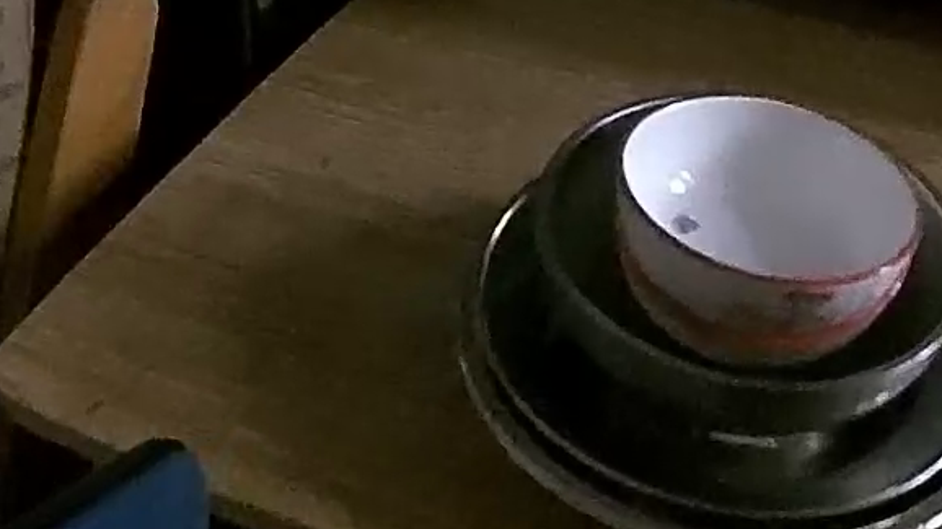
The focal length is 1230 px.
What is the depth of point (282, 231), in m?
0.409
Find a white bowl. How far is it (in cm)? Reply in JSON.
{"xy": [770, 228], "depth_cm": 32.7}
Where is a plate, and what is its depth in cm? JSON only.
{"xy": [730, 502], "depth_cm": 30.1}
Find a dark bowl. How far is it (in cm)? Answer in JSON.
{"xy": [748, 402], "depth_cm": 30.7}
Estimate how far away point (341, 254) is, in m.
0.404
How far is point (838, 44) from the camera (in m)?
0.554
